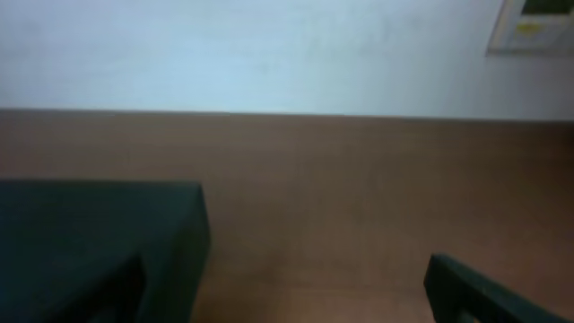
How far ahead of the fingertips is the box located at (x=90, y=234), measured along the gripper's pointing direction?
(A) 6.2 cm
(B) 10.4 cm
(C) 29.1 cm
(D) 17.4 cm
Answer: B
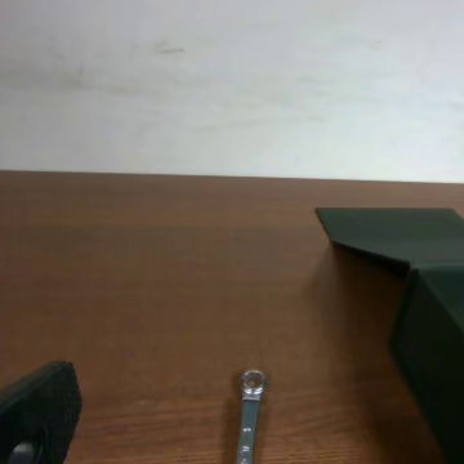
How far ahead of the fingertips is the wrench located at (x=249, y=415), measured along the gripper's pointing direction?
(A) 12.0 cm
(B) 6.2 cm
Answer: A
